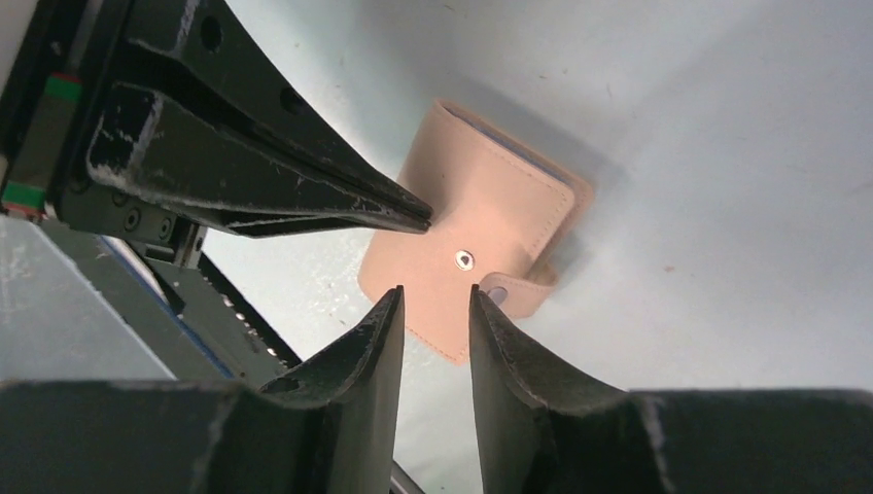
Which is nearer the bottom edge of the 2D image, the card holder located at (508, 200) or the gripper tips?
the gripper tips

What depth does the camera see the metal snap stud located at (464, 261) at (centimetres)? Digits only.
19.5

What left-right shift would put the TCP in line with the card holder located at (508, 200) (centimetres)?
right 2.9

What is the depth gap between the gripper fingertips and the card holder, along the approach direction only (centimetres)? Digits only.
4.5

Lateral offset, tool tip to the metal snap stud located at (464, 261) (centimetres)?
right 1.2

